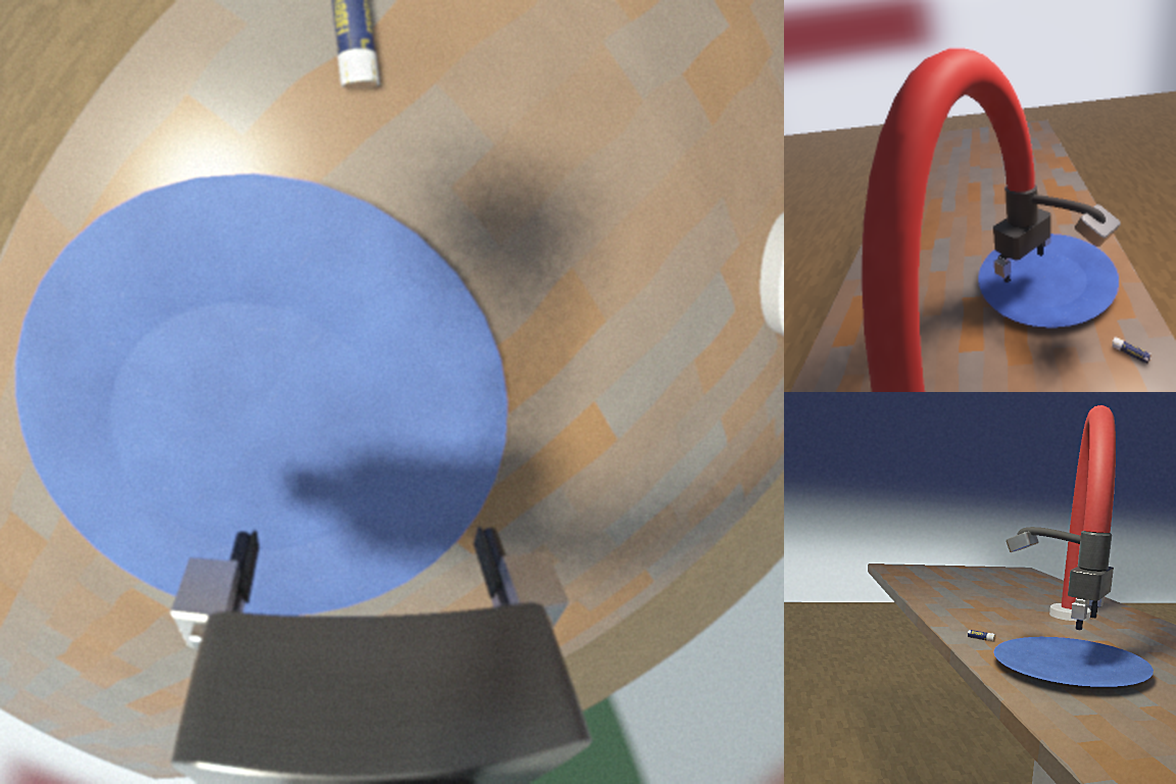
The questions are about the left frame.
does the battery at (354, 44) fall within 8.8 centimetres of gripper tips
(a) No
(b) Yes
(a) No

